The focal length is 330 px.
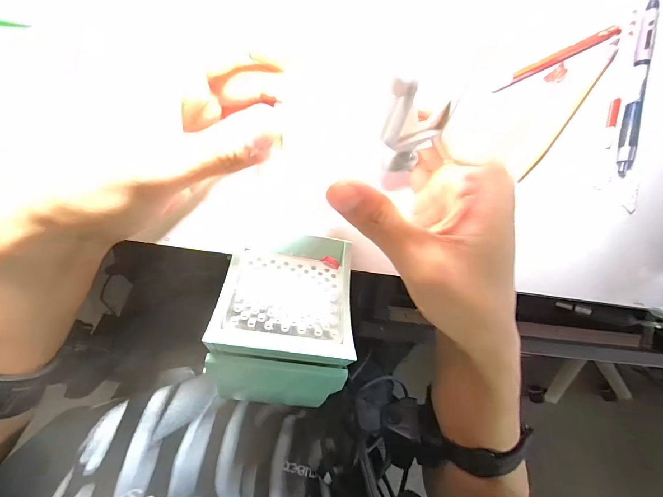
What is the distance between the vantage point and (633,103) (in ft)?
0.861

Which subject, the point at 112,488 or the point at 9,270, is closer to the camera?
the point at 9,270

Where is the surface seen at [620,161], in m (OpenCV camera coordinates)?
(0.231, -0.070, 0.263)

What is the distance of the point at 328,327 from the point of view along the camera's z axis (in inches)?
7.18

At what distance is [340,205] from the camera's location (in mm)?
159

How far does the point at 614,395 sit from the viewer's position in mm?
1522

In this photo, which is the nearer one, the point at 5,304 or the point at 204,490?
the point at 5,304

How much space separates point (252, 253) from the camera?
8.39 inches

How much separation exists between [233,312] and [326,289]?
0.058m

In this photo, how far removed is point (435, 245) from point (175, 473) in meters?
0.265

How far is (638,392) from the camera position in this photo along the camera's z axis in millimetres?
1401

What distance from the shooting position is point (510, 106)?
0.822ft

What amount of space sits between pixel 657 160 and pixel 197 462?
528mm

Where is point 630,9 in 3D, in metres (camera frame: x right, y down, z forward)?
(0.237, -0.189, 0.260)

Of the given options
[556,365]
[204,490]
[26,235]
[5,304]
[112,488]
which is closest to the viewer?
[26,235]

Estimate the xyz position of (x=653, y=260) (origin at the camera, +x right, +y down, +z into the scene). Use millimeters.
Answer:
(280, 10, 286)

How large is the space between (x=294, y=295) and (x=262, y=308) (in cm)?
2.2

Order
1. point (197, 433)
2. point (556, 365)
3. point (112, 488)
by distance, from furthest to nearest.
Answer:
1. point (556, 365)
2. point (197, 433)
3. point (112, 488)

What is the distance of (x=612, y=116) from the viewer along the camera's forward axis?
10.41 inches

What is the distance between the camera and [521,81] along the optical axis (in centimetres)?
25.3

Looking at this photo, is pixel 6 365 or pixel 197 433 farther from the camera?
pixel 197 433

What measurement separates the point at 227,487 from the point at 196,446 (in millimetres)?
42

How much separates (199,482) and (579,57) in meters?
0.447
